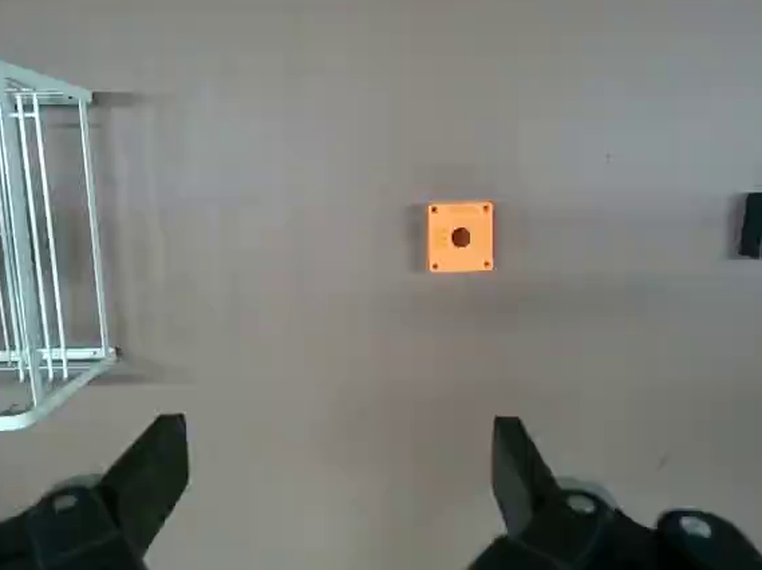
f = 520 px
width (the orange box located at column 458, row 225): 0.07 m.
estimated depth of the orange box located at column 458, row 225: 0.58 m.
